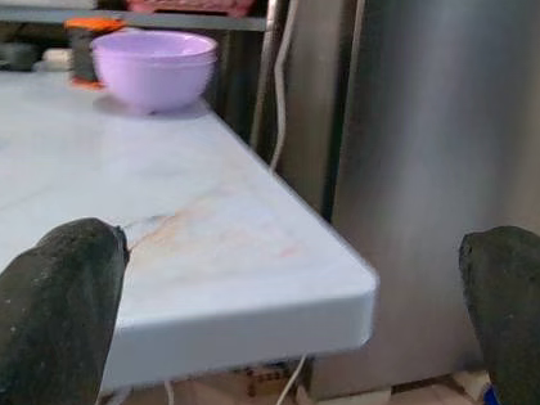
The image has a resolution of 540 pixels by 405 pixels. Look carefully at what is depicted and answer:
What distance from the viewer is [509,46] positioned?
2.869ft

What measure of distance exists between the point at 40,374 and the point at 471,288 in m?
0.077

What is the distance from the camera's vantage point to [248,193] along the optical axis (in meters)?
0.415

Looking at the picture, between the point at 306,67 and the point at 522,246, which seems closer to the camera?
the point at 522,246

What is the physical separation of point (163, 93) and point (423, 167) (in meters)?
0.502

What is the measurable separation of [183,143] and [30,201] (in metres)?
0.193

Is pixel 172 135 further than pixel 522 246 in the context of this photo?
Yes

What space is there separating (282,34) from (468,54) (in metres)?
0.320

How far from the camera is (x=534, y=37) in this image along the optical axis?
0.882m

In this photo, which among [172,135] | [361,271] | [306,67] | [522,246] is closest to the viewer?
[522,246]

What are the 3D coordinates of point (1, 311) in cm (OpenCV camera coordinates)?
(-3.4, 1.4, 6.4)

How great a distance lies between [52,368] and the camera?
66mm

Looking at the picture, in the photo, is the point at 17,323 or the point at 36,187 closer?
the point at 17,323

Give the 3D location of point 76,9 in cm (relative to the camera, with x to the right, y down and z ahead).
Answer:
(-30.9, -30.7, 83.8)

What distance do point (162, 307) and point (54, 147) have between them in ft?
0.904

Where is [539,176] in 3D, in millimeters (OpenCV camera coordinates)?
(509, -48, 1001)

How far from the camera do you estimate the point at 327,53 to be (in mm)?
844

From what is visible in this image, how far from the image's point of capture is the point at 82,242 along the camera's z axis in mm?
83

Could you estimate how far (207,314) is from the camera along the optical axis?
0.857 ft

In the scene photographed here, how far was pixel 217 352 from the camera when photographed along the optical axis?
0.887ft

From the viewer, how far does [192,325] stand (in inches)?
10.18

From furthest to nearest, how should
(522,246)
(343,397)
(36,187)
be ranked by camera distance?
(343,397) → (36,187) → (522,246)

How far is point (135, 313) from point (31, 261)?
7.35 inches
